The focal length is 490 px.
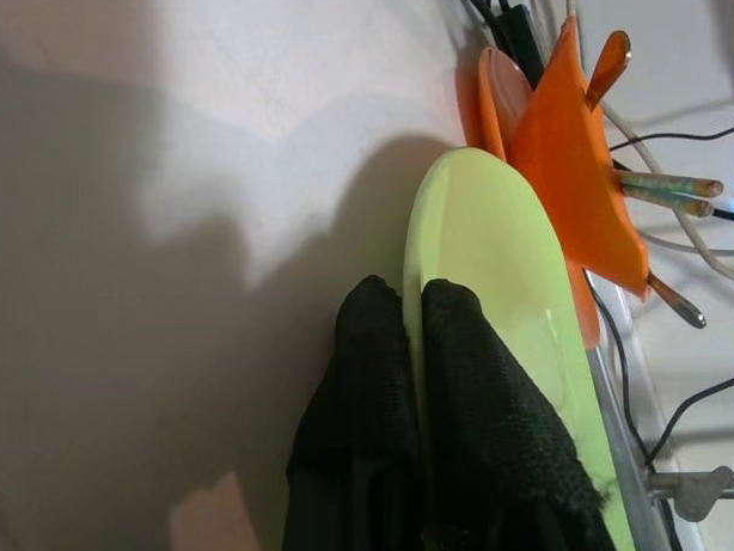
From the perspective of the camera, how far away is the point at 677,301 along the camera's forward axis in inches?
10.11

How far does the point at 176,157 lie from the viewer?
3.45 inches

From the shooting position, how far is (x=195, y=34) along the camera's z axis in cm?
10.0

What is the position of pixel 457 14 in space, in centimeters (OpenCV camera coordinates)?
(5.7, -16.4, 30.3)

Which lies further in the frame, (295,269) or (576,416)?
(576,416)

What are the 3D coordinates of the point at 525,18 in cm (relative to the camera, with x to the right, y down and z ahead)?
(13.3, -21.7, 40.4)

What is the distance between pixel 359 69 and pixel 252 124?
0.07 meters

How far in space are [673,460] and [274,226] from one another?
0.64 m

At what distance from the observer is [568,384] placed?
23.0cm

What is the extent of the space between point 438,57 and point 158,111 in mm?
193

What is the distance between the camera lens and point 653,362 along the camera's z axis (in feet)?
1.80

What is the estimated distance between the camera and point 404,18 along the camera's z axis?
219 millimetres

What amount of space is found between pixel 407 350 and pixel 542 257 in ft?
0.57

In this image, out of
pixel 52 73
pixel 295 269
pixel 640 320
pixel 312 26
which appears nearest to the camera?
pixel 52 73

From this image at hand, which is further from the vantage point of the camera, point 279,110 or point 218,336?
point 279,110

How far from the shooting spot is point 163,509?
0.07 m

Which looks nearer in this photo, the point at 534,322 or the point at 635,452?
the point at 534,322

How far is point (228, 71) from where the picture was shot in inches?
4.15

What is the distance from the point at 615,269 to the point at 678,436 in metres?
0.42

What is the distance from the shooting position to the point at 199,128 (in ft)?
0.31

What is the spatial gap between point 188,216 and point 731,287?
0.56 m

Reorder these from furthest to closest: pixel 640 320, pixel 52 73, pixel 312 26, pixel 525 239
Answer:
pixel 640 320 → pixel 525 239 → pixel 312 26 → pixel 52 73

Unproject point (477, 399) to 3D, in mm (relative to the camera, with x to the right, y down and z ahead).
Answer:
(14, 16, 64)
